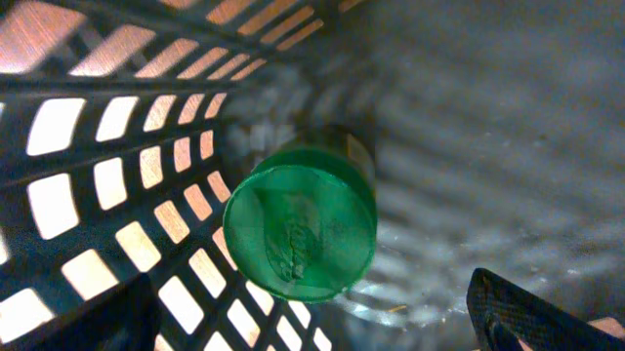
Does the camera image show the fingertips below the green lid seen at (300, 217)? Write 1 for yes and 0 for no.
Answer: 1
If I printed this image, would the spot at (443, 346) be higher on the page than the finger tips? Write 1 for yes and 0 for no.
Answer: 0
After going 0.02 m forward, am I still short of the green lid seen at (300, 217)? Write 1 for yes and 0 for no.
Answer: 1
